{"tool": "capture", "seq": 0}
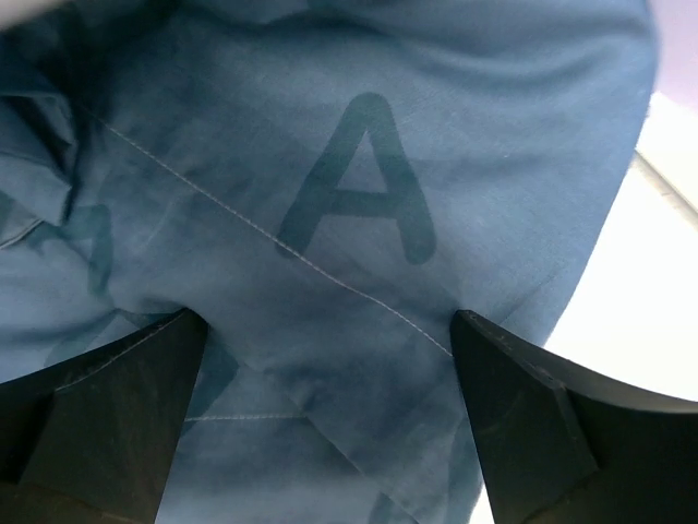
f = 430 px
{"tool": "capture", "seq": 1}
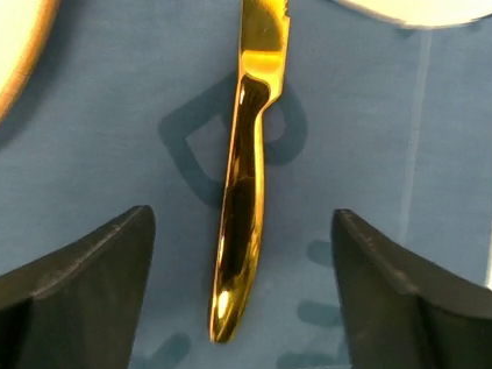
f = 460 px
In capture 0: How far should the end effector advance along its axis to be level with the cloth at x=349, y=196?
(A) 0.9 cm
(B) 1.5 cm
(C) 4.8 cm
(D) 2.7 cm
D
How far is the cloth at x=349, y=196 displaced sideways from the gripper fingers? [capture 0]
0.7 cm to the right
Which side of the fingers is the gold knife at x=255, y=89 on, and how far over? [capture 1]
0.4 cm to the right
